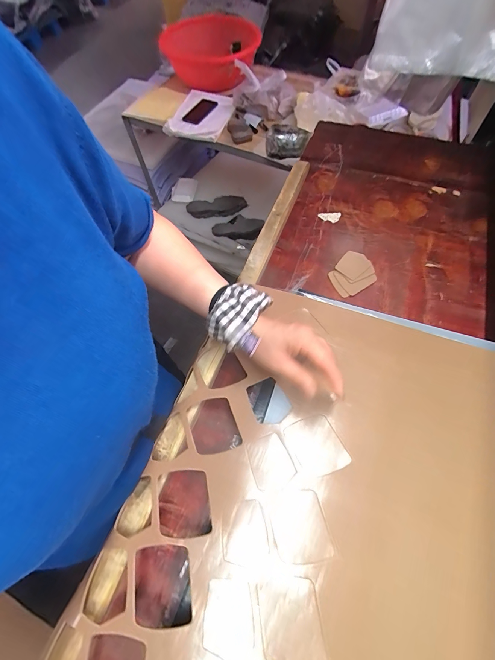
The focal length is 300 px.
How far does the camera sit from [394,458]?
0.36 meters

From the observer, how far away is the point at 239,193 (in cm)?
159.1

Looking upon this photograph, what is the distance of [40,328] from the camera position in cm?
18.5

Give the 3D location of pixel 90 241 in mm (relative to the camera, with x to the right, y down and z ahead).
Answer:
(-110, -62, 208)

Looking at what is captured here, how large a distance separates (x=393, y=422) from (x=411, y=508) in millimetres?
97

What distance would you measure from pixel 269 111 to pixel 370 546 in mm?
1321

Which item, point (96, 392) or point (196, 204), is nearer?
point (96, 392)

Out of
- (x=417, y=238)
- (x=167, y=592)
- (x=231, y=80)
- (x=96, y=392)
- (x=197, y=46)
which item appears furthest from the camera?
(x=197, y=46)

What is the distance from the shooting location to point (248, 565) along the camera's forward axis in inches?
12.32

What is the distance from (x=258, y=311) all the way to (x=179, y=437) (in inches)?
8.02

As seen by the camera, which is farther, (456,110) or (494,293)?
(456,110)

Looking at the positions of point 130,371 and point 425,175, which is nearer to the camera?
point 130,371

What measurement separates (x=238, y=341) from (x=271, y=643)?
29.8 centimetres

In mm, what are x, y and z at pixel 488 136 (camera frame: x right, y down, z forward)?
(599, -482, 735)

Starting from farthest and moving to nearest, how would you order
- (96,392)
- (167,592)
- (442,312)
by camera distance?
(442,312) > (167,592) > (96,392)

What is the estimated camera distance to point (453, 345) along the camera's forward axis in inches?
16.60

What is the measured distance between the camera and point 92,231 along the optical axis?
21.2 cm

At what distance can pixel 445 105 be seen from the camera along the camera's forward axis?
2.967ft

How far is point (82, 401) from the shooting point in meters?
0.20

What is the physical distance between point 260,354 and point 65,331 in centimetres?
20.4

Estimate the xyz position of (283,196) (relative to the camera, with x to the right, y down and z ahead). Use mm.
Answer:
(75, -276, 612)

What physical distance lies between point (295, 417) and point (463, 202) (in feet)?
1.98

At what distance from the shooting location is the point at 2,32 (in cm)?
16.8
